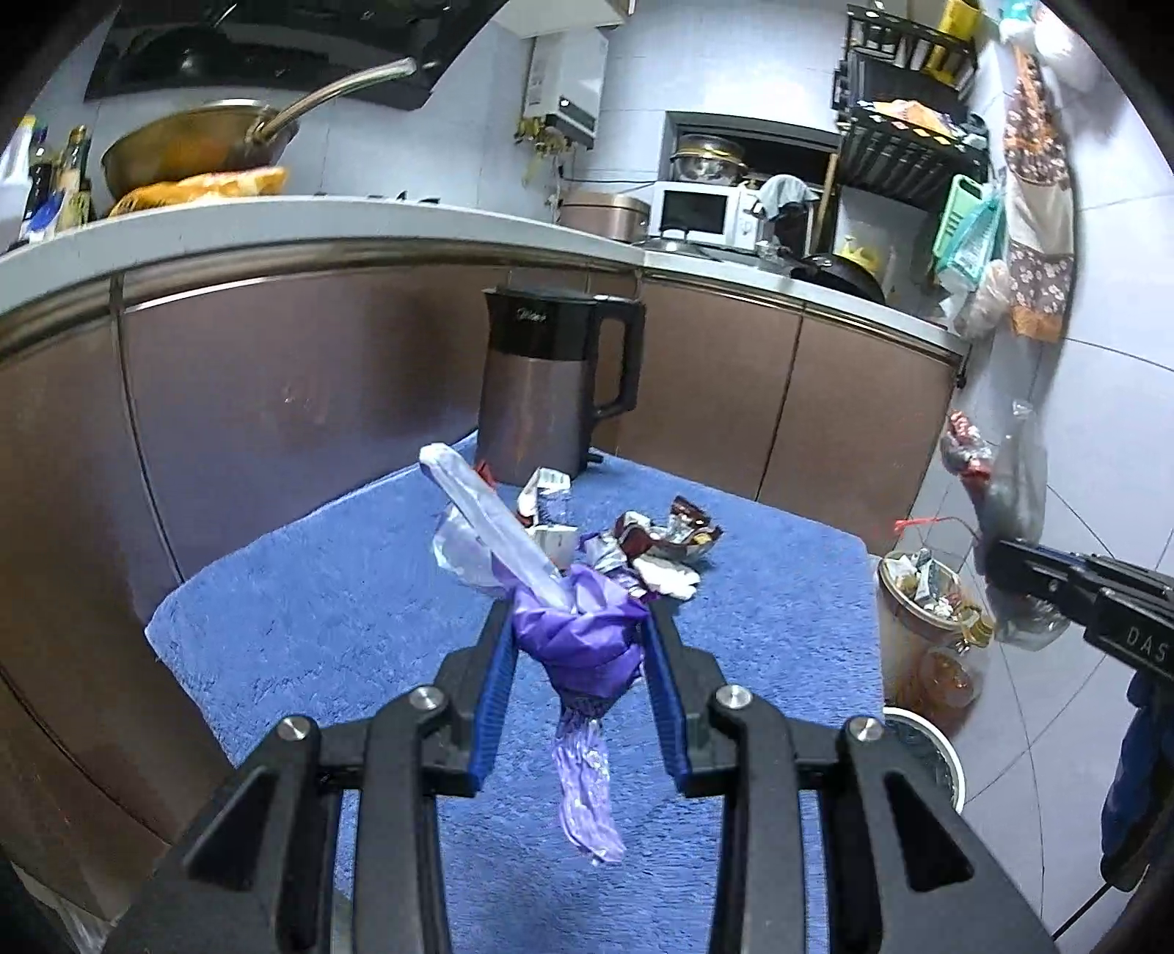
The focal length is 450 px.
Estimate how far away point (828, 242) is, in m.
1.253
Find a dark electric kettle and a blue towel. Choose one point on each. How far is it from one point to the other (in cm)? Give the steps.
Dark electric kettle: pixel (540, 415), depth ≈ 53.5 cm
Blue towel: pixel (332, 614), depth ≈ 32.7 cm
Difference in the image plane ≈ 25.2 cm
Depth difference = 53.5 - 32.7 = 20.8 cm
Distance = √(difference in the image plane² + depth difference²) = √(25.2² + 20.8²) = 32.7 cm
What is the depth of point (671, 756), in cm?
7.3
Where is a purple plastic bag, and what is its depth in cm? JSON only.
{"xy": [588, 650], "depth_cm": 10.3}
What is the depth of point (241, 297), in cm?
29.5
